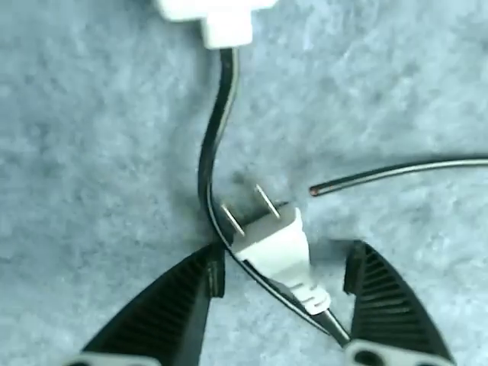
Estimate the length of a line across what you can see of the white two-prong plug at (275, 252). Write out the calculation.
True size ≈ 2.2 cm
Edge pixels: (250, 262), (307, 242)
Size in the image = sqrt((307 - 250)^2 + (262 - 242)^2) = 60 px
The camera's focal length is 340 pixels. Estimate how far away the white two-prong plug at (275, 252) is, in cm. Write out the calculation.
Distance from the camera = focal length * true size / size in the image = 340 * 2.2 / 60 = 12.5 cm
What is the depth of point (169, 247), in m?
0.13
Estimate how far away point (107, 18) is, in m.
0.09
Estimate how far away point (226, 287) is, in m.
0.14
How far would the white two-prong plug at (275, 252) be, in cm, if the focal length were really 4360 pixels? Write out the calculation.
Distance from the camera = focal length * true size / size in the image = 4360 * 2.2 / 60 = 159.9 cm
